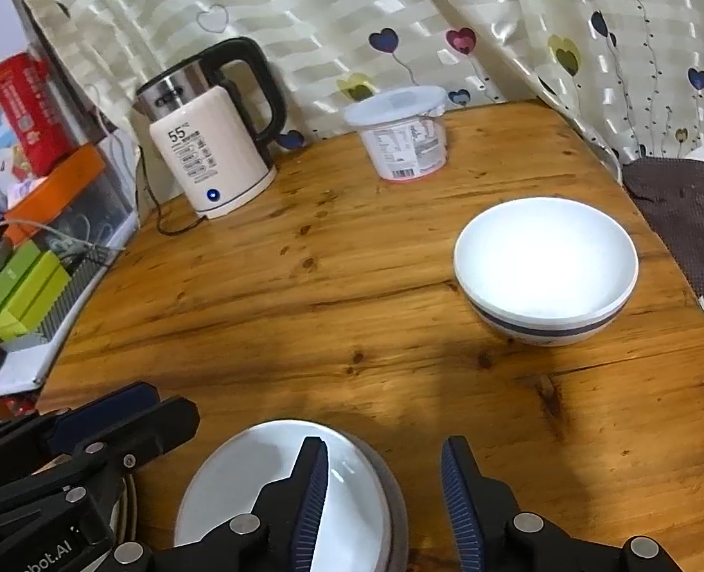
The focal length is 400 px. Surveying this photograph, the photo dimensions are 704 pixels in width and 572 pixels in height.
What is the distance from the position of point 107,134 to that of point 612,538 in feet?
3.332

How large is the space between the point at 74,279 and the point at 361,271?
0.596 meters

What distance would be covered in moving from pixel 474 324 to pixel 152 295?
1.343 ft

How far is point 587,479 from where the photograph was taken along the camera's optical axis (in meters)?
0.162

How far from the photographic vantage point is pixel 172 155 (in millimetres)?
510

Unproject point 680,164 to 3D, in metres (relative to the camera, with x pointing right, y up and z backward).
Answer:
(0.550, 0.239, -0.483)

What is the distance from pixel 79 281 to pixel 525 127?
791 millimetres

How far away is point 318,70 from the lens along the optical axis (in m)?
0.591

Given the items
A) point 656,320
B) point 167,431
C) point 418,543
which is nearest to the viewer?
point 167,431

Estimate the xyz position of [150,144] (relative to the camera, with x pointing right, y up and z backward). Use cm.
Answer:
(-38.0, 28.0, -64.8)

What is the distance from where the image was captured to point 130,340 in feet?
1.384

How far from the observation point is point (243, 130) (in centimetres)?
53.3

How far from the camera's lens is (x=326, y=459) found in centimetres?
11.3

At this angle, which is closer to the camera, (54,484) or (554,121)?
(54,484)

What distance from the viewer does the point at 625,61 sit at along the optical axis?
19.76 inches

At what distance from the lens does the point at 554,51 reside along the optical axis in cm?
52.0

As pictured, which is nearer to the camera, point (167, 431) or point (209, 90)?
point (167, 431)

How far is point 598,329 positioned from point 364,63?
591 mm

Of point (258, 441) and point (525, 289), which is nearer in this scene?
point (258, 441)

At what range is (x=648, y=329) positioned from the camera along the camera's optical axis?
0.209 metres

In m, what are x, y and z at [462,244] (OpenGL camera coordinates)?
(0.068, 0.027, -0.237)

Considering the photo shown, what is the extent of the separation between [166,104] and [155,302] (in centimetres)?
27.7

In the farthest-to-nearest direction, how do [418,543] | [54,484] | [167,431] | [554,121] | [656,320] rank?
1. [554,121]
2. [656,320]
3. [418,543]
4. [167,431]
5. [54,484]
